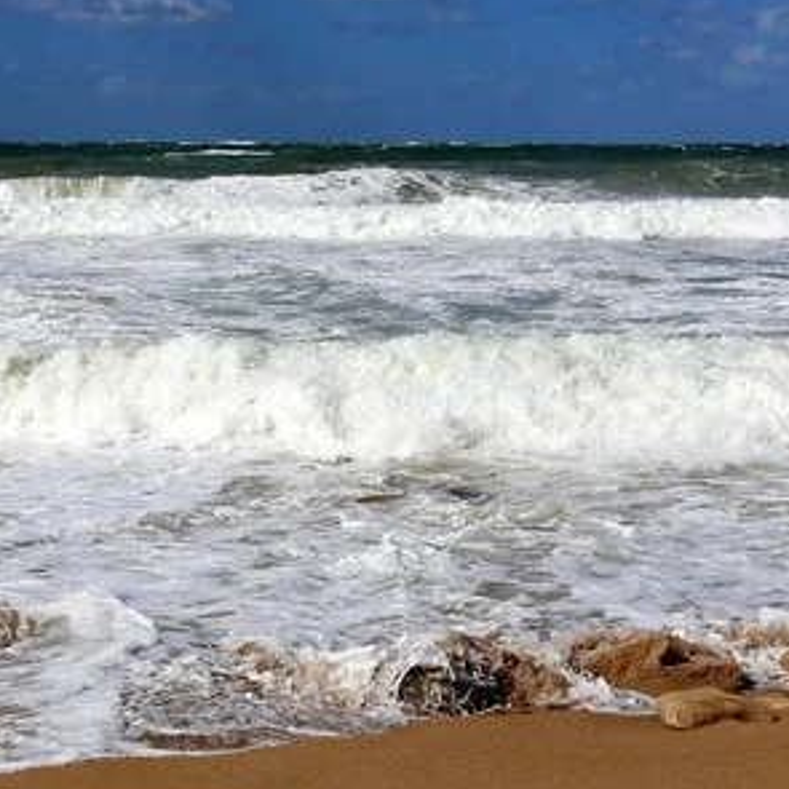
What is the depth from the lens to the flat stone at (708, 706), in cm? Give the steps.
Edges: (655, 715), (767, 704)
Physical size across the line of sight ≈ 33.8 cm
Apparent size = sqrt((767 - 655)^2 + (715 - 704)^2) = 113 px
Focal length ≈ 1390 px
Distance = focal length * physical size / apparent size = 1390 * 33.8 / 113 = 415.8 cm
